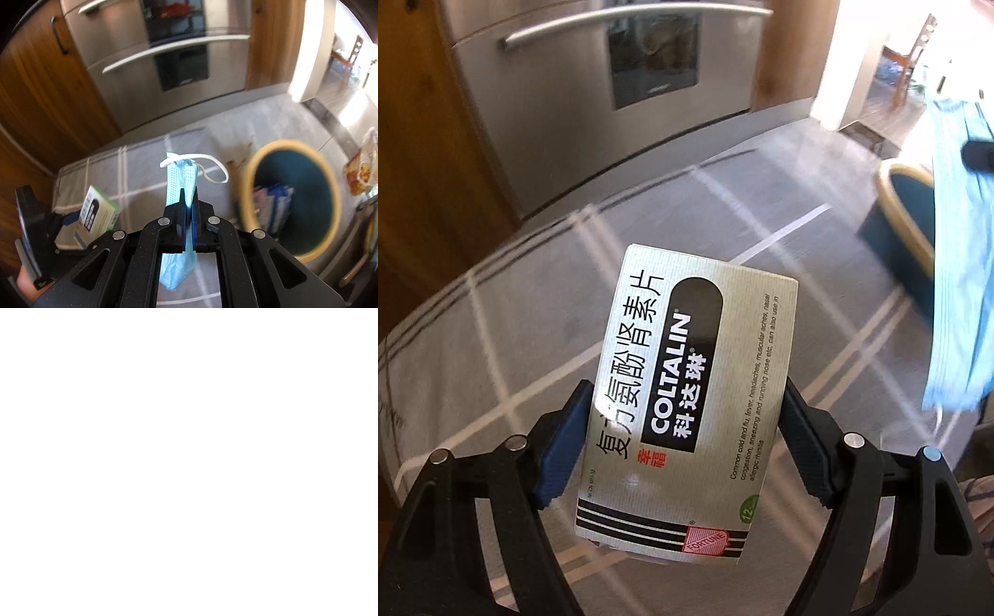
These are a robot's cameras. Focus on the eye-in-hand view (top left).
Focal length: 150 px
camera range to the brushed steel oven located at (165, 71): 424 mm
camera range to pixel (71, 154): 489 mm
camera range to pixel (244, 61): 490 mm
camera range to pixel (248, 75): 558 mm
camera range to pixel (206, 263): 205 mm
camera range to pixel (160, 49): 322 mm
